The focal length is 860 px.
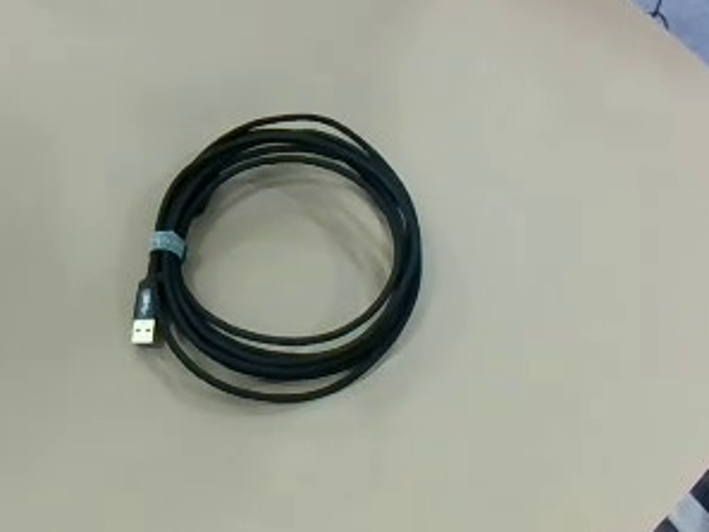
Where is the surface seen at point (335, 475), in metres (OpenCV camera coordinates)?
(-0.009, 0.102, 0.414)

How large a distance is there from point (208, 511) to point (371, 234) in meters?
0.18

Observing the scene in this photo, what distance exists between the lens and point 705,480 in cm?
131.7

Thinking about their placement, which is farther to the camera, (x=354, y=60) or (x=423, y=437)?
(x=354, y=60)

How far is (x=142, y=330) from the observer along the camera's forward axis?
0.43 m

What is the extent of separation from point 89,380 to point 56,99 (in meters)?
0.19

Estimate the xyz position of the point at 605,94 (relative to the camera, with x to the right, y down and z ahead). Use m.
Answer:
(0.168, -0.116, 0.556)

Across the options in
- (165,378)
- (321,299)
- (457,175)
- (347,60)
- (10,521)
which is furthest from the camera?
(347,60)

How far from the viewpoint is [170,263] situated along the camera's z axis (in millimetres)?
434

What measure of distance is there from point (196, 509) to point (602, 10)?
0.44 metres

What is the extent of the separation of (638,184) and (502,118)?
0.312 feet

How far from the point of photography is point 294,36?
1.787 ft

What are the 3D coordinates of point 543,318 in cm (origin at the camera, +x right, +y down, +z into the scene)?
(10.4, 2.8, 46.9)

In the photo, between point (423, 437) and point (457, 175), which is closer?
point (423, 437)

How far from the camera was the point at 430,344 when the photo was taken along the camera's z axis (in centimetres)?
45.4

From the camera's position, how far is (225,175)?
472mm

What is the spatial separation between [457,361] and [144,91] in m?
0.25

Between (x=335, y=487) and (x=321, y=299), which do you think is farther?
(x=321, y=299)

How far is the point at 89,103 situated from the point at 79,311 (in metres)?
0.14

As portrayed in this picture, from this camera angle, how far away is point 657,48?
1.918 ft

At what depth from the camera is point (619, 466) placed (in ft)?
1.42

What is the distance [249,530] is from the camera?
39.6 cm

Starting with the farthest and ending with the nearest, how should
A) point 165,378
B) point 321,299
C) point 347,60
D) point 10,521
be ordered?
1. point 347,60
2. point 321,299
3. point 165,378
4. point 10,521
